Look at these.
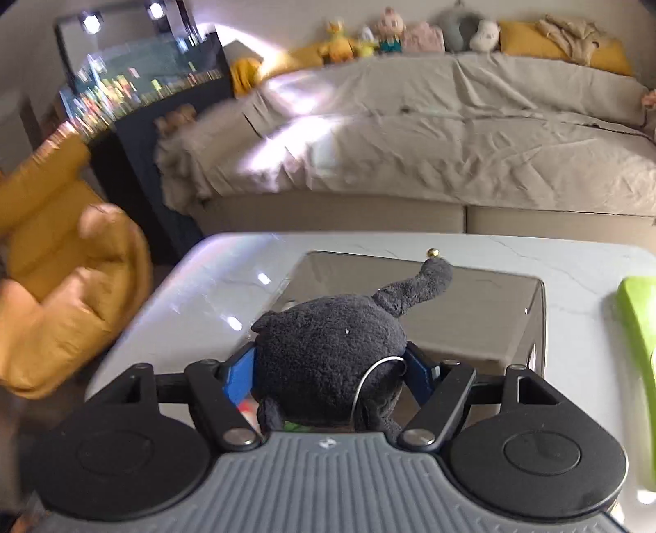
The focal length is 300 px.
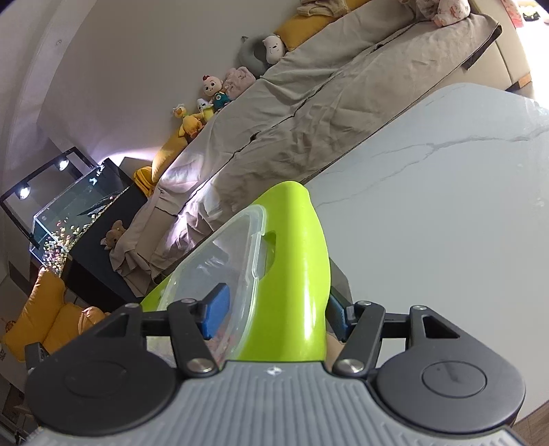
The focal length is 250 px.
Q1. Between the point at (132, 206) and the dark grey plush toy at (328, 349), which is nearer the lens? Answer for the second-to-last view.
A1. The nearer one is the dark grey plush toy at (328, 349).

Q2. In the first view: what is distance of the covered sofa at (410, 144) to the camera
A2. Its depth is about 905 mm.

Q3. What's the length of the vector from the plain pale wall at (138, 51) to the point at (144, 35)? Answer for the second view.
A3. I'd say 135 mm.

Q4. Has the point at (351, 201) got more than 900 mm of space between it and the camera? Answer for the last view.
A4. No

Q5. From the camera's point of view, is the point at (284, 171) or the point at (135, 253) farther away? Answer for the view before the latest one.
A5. Probably the point at (284, 171).

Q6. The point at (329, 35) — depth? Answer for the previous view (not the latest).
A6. 1293 mm or so.

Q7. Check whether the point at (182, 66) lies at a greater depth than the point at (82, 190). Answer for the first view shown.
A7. Yes

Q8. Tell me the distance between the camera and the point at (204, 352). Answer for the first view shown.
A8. Its depth is about 491 mm.

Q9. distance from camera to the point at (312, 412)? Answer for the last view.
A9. Roughly 44 mm.

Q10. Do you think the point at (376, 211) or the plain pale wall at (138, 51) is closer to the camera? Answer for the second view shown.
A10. That would be the point at (376, 211).

